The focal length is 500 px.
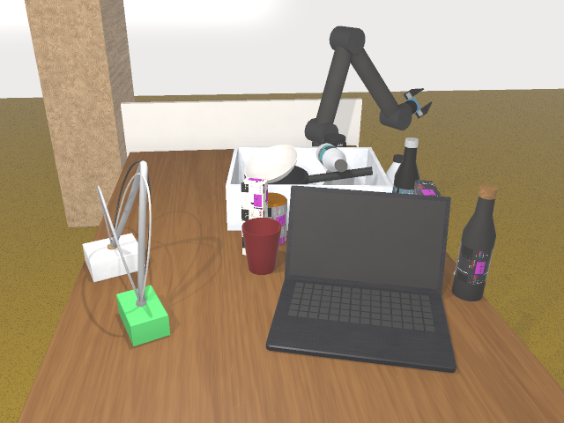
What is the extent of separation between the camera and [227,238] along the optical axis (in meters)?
1.211

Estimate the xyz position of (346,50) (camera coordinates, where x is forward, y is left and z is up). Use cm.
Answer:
(157.3, -20.3, 50.4)

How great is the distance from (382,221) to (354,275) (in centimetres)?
12.2

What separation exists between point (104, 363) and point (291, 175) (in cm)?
74.9

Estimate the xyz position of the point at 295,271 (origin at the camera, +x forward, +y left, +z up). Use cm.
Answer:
(103.0, -2.8, -12.4)

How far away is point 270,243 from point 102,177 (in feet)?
5.880

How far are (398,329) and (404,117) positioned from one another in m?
1.023

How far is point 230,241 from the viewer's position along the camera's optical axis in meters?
1.200

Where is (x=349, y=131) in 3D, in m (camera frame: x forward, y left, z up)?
(1.848, -0.248, 0.294)

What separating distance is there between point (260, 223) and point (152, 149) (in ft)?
2.756

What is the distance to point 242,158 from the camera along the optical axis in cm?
147.2

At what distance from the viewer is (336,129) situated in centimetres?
164.9

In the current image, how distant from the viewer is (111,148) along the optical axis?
250.5 centimetres

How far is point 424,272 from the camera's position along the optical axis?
3.257ft

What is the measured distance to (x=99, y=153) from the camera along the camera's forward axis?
2.508 m

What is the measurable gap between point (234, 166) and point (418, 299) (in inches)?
23.91

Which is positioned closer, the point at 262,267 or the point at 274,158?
the point at 262,267

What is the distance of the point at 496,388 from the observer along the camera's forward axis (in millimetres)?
785

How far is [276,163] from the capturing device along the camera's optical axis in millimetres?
1364

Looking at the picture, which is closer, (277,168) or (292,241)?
(292,241)
